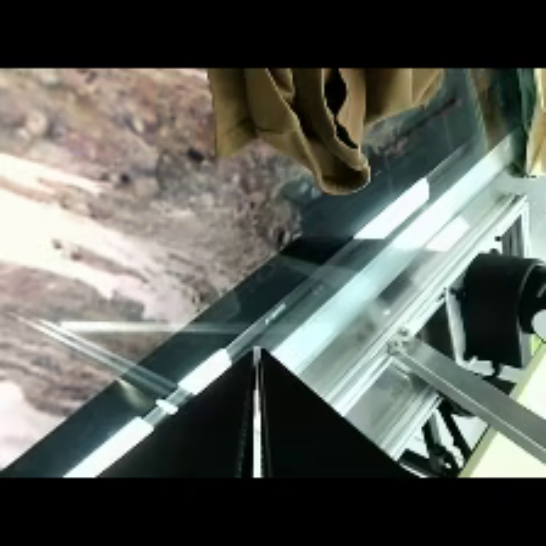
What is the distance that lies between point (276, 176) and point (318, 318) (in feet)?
0.477

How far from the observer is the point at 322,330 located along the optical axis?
0.575 m

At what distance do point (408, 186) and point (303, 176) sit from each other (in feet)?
0.579

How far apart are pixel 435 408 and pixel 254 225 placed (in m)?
0.392

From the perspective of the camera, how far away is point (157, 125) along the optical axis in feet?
1.340

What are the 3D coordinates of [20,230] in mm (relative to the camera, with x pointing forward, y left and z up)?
(354, 141, 32)

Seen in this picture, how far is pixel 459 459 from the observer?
82.7 cm

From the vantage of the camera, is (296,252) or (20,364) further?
(296,252)

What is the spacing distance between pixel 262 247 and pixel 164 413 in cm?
16.3

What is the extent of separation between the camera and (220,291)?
0.487m

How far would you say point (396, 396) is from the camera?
0.695 metres

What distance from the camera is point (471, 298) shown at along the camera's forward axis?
0.719 meters

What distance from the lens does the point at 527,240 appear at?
87.8 centimetres

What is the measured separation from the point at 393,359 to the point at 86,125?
16.47 inches

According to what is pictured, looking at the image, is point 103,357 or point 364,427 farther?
point 364,427

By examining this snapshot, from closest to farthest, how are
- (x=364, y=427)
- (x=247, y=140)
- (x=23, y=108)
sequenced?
(x=23, y=108) < (x=247, y=140) < (x=364, y=427)

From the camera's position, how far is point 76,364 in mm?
403

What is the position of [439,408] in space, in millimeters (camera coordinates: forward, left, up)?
(756, -239, -163)

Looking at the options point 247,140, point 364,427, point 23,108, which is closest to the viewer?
point 23,108

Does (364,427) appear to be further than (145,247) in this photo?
Yes

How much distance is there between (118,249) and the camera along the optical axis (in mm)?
408

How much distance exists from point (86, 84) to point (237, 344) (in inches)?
9.75

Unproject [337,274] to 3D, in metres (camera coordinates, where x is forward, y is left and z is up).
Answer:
(0.587, -0.083, 0.008)
